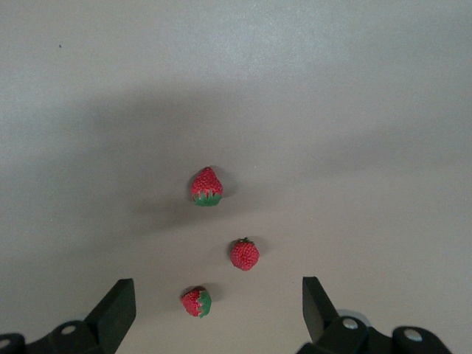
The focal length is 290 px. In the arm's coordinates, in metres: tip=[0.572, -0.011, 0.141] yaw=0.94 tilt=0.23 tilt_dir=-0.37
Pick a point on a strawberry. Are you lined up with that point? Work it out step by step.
Strawberry: pixel (207, 188)
Going straight down, the gripper lands at: (217, 192)
Gap right in the picture: about -0.011 m
Gap up in the picture: about 0.005 m
Picture right, in the arm's axes = (cos(yaw), sin(yaw)) = (cos(0.94), sin(0.94)) = (0.590, 0.808)
Picture up, in the arm's axes = (-sin(yaw), cos(yaw)) = (-0.808, 0.590)
Move = gap right * picture right + gap up * picture up = -0.011 * (0.590, 0.808) + 0.005 * (-0.808, 0.590) = (-0.011, -0.006) m
Target = tip + move = (0.572, -0.011) + (-0.011, -0.006) = (0.561, -0.017) m
Length of the move = sqrt((-0.011)^2 + (-0.006)^2) = 0.013 m
Lined up (within 0.02 m)? 0.013 < 0.02, so yes
